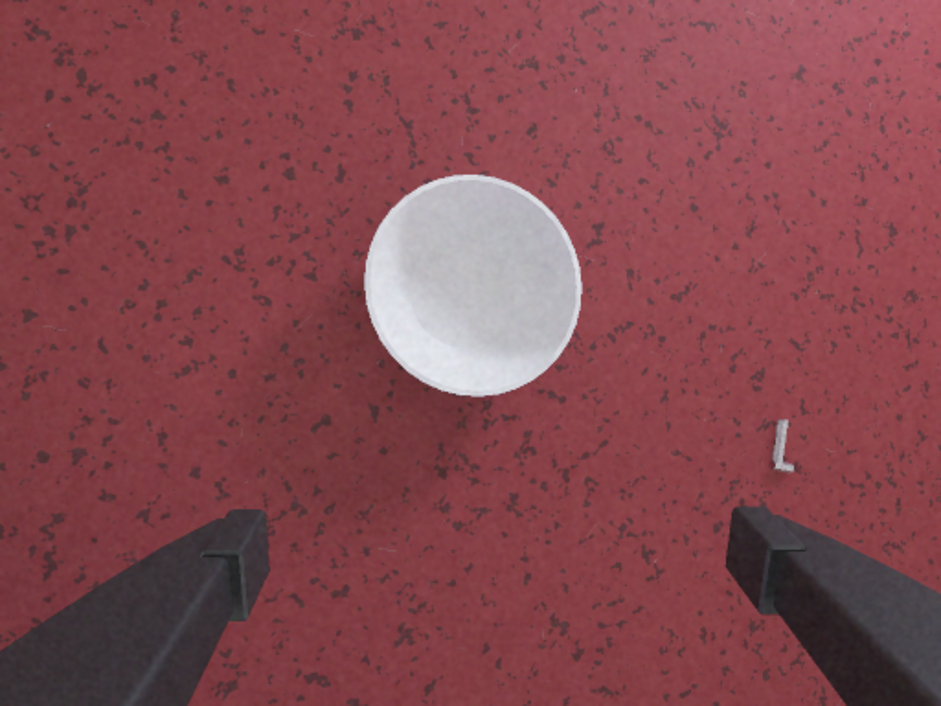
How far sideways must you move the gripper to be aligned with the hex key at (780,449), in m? right by 0.213
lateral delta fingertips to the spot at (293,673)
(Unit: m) left by 0.099
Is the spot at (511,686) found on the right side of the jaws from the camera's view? yes
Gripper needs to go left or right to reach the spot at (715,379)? right
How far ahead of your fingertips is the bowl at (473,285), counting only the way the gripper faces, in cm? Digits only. 28.2
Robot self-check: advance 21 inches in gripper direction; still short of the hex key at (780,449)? no
